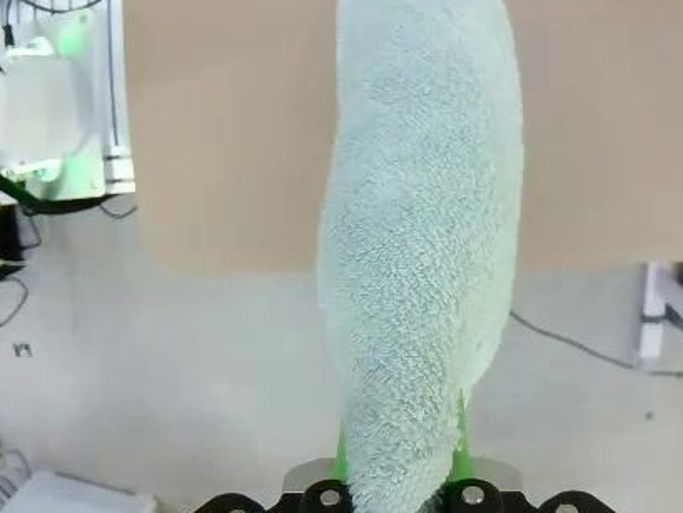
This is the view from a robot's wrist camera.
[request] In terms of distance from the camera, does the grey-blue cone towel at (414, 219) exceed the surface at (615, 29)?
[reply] no
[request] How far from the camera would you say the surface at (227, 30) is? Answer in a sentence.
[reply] The surface at (227, 30) is at a depth of 0.523 m.
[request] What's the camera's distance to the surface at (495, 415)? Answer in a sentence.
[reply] The surface at (495, 415) sits 1.565 m from the camera.
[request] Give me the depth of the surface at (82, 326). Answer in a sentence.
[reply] The surface at (82, 326) appears at a camera distance of 1.674 m.
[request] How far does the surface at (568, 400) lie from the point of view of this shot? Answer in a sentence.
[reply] The camera sees the surface at (568, 400) at a depth of 1.516 m.
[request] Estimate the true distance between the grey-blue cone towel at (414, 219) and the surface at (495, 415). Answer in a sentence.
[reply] The distance from the grey-blue cone towel at (414, 219) to the surface at (495, 415) is 1.558 m.
